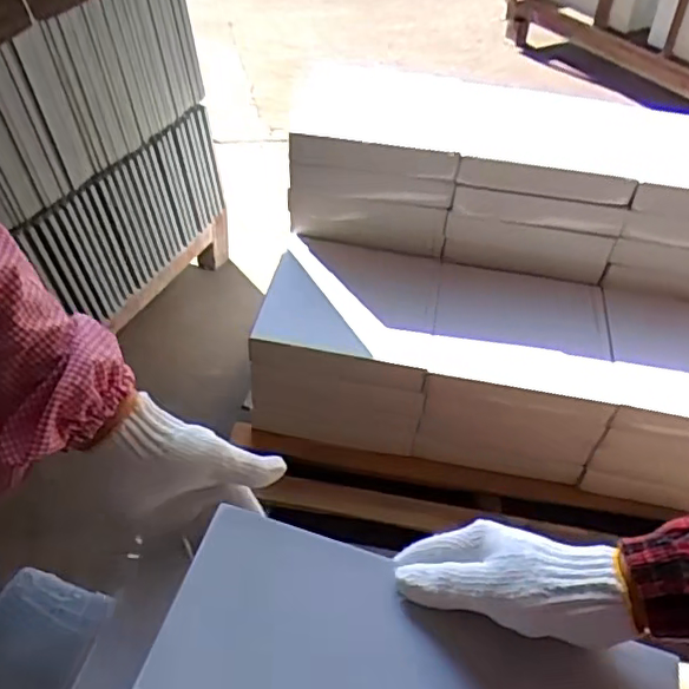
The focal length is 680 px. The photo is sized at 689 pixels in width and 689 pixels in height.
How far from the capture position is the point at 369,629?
423 mm

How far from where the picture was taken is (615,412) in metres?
1.160

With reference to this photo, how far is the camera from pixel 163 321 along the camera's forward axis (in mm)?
1672

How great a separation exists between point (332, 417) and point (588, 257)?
1.875 feet

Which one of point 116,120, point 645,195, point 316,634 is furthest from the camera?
point 116,120

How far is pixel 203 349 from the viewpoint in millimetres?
1717

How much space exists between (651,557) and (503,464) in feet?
3.041

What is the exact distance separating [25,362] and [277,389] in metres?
0.829

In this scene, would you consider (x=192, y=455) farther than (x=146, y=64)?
No

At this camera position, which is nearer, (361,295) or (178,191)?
(361,295)

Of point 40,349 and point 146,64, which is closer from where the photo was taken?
point 40,349

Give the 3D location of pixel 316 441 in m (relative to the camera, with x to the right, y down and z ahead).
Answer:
(-0.053, 0.186, 1.299)

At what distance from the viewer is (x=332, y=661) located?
41.6 cm

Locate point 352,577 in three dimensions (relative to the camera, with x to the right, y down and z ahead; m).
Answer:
(0.005, 0.149, 0.435)

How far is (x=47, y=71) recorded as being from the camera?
3.720 ft

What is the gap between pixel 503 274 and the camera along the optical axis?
1.329m

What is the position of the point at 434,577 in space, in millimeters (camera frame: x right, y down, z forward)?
(56, 143, 417)

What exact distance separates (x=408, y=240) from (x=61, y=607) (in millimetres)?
1066

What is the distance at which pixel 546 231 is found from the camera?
1.284 m

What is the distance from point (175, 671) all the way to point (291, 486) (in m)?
0.846

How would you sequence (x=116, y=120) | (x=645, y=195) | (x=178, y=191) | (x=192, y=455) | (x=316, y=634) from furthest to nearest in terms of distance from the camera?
(x=178, y=191) → (x=116, y=120) → (x=645, y=195) → (x=192, y=455) → (x=316, y=634)

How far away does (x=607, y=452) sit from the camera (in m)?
1.216

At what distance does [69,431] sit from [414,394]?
31.98 inches
